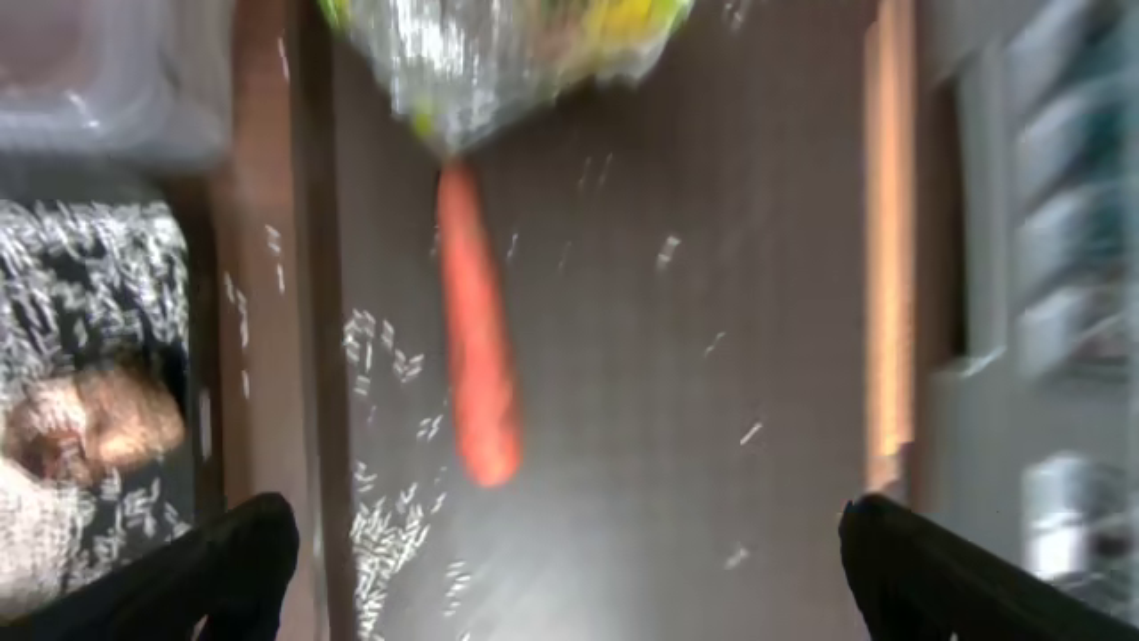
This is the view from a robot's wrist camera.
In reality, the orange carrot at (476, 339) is 1 in wide.
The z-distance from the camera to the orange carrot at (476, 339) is 9 in.
